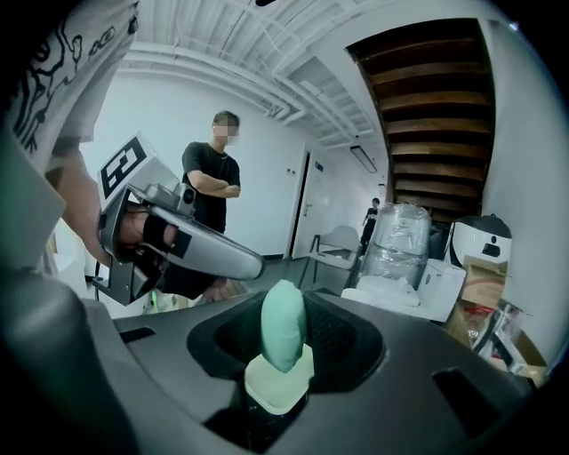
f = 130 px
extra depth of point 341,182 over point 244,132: 1.32m
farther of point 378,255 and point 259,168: point 259,168
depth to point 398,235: 0.94m
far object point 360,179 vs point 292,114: point 360,179
